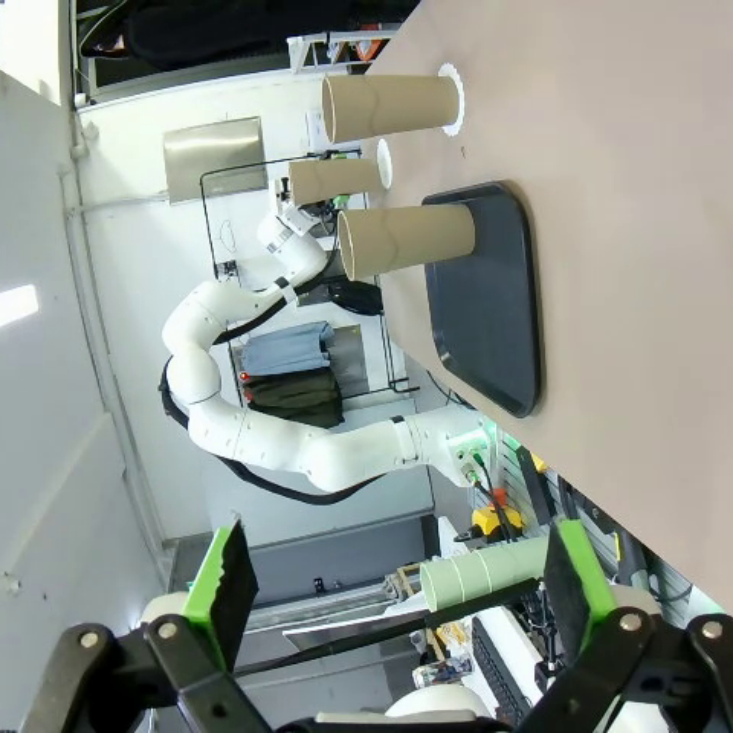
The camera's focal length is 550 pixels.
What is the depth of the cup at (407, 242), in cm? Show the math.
Actual span ≈ 6.8 cm
Endpoints: (403, 208), (410, 264)
Span in pixels = √((410 − 403)² + (264 − 208)²) = 56 px
Distance from the camera = focal length × actual span ÷ span in pixels = 550 × 6.8 ÷ 56 = 66.8 cm
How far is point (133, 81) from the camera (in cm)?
338.4
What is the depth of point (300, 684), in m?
3.091
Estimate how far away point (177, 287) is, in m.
4.003
